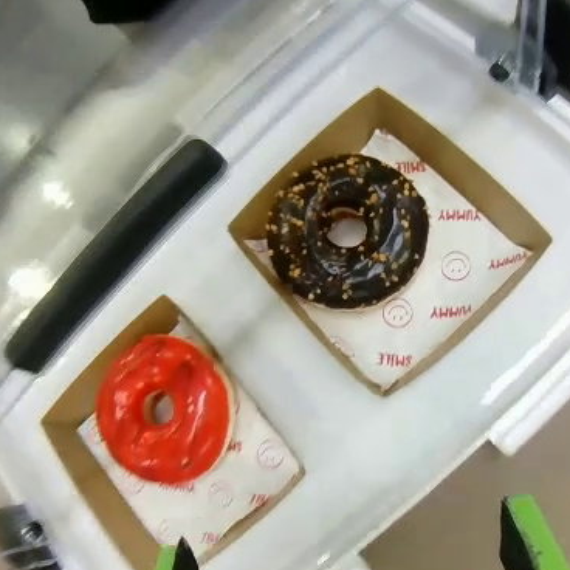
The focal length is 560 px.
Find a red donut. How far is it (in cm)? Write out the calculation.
Position in the image: (174, 449)
Opposite edges: (115, 361), (216, 462)
Size in the image = sqrt((216 - 115)^2 + (462 - 361)^2) = 143 px
Real size ≈ 8.6 cm
Distance = focal length * real size / size in the image = 560 * 8.6 / 143 = 33.7 cm
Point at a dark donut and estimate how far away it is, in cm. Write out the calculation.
Position in the image: (335, 276)
Opposite edges: (274, 205), (421, 258)
Size in the image = sqrt((421 - 274)^2 + (258 - 205)^2) = 156 px
Real size ≈ 8.9 cm
Distance = focal length * real size / size in the image = 560 * 8.9 / 156 = 31.9 cm
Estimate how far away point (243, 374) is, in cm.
34.2
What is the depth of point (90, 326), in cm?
37.6
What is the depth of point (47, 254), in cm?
16.7
